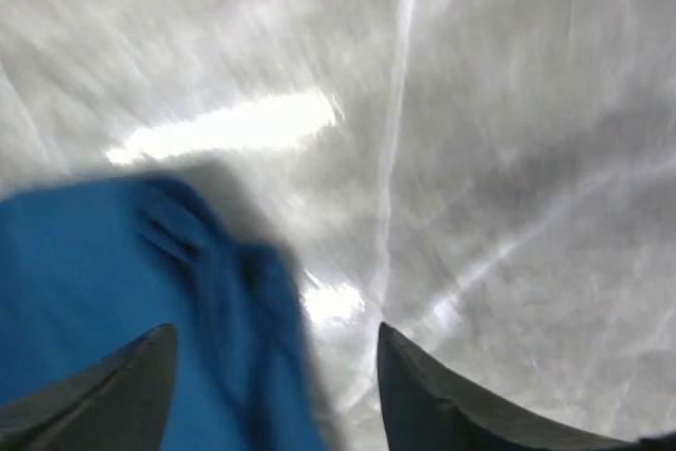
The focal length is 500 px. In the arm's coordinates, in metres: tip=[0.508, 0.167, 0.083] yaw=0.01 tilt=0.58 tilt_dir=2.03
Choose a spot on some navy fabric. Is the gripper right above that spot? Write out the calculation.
Navy fabric: at (8, 295)
Going straight down, the gripper lands at: (325, 265)
Gap right in the picture ≈ -0.157 m
Gap up in the picture ≈ -0.025 m
Picture right, in the arm's axes = (cos(yaw), sin(yaw)) = (cos(0.01), sin(0.01)) = (1.000, 0.010)
Picture up, in the arm's axes = (-sin(yaw), cos(yaw)) = (-0.010, 1.000)
Move = gap right × picture right + gap up × picture up = -0.157 × (1.000, 0.010) + (-0.025) × (-0.010, 1.000) = (-0.157, -0.027) m
Goal = tip + move = (0.508, 0.167) + (-0.157, -0.027) = (0.351, 0.140) m
Length of the move = √((-0.157)² + (-0.027)²) = 0.159 m
Lined up (within 0.02 m)? 0.159 ≥ 0.02, so no
